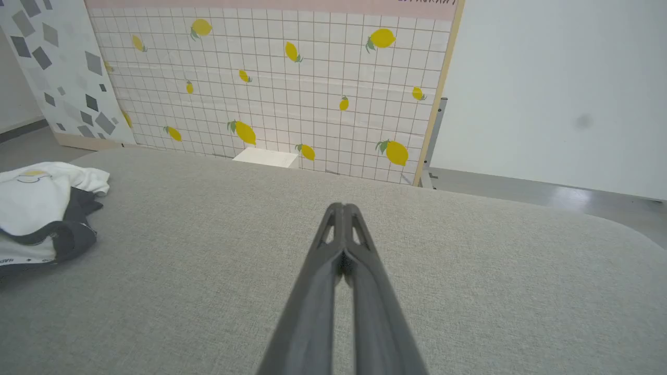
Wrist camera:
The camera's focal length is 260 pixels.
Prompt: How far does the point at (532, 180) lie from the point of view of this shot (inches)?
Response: About 41.3 inches.

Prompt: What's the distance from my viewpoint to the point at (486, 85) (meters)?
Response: About 0.906 meters.

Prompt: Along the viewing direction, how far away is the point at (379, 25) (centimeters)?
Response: About 73.0 centimeters.

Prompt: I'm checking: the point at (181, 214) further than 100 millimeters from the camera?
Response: Yes.

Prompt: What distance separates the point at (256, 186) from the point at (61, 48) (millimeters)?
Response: About 1259 millimeters.

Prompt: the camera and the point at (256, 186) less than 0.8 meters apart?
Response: Yes.

